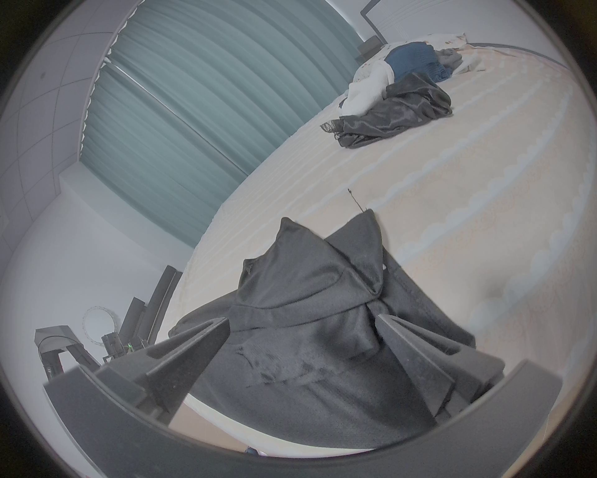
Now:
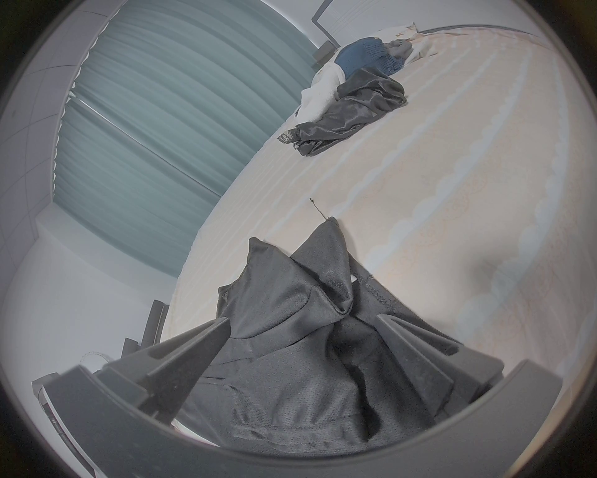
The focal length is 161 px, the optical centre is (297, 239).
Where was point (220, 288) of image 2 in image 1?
[245, 261]
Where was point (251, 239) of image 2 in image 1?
[283, 218]
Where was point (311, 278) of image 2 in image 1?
[344, 260]
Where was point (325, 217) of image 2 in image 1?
[361, 208]
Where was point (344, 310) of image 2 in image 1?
[376, 291]
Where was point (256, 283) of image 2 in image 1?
[284, 259]
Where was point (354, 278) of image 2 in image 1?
[384, 266]
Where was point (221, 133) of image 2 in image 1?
[256, 113]
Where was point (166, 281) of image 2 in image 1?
[182, 248]
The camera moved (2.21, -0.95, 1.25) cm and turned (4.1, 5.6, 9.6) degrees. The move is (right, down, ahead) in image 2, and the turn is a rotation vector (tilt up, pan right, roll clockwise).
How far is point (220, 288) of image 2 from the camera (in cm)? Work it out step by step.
Match in image 1: (245, 261)
Lens distortion: too large to triangulate
Estimated depth ≈ 25.8 cm
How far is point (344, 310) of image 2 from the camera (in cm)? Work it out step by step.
Match in image 1: (376, 291)
Lens distortion: too large to triangulate
Estimated depth ≈ 10.3 cm
